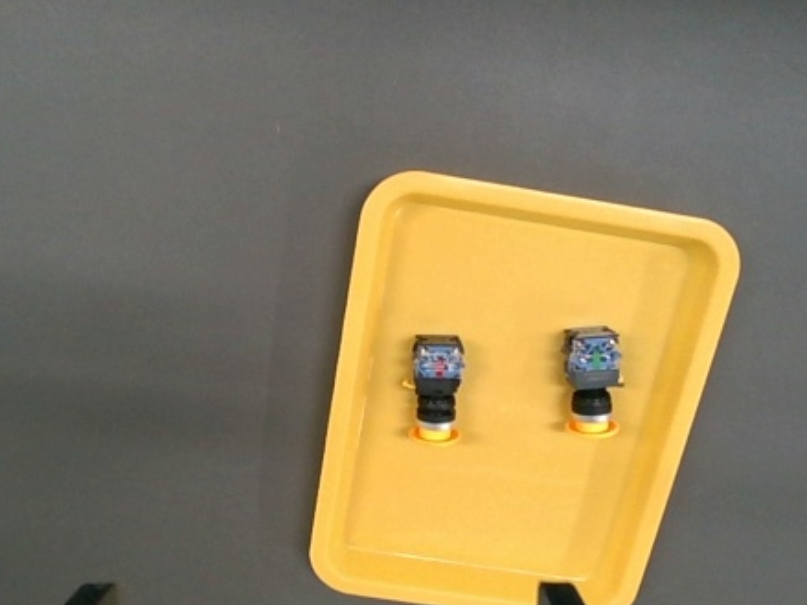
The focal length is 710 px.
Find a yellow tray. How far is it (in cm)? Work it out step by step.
Pixel: (526, 502)
Endpoints: (336, 374), (686, 432)
Size in the image = sqrt((686 - 336)^2 + (432 - 374)^2) = 355 px
Real size ≈ 26.5 cm
Depth = focal length * real size / size in the image = 710 * 26.5 / 355 = 53.0 cm
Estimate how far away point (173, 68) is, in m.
0.481
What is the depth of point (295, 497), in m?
0.579
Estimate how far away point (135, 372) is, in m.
0.548
